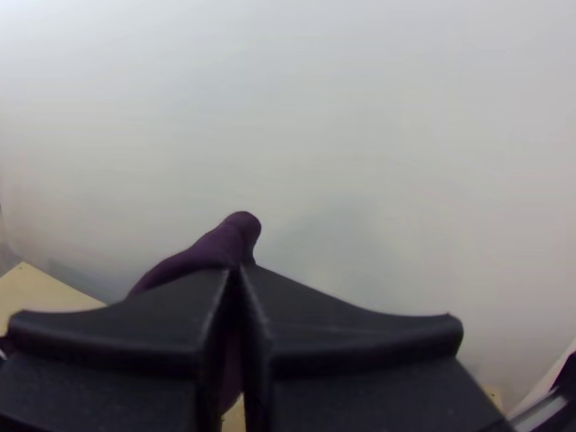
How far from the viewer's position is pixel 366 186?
0.51 meters

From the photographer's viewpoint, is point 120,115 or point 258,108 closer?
point 258,108

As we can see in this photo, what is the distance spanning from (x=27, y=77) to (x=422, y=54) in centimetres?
88.3

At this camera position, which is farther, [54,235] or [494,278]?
[54,235]

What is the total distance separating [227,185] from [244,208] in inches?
2.08

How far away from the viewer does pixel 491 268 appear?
51.8 cm

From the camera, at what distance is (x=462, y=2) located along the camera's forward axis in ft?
1.13

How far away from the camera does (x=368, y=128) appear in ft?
1.53

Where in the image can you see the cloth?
(214, 251)

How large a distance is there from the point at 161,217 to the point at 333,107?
40.9 cm

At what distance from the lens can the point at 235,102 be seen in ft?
1.62

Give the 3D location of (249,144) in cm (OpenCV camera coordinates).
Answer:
(-6.3, -11.8, 52.1)

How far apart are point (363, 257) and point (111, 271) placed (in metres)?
0.63

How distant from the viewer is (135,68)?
1.643 ft

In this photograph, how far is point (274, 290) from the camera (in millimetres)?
70

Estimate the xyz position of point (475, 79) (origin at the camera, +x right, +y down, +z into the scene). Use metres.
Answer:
(0.291, -0.192, 0.392)

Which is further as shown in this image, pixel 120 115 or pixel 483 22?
pixel 120 115

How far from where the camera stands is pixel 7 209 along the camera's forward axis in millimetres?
810
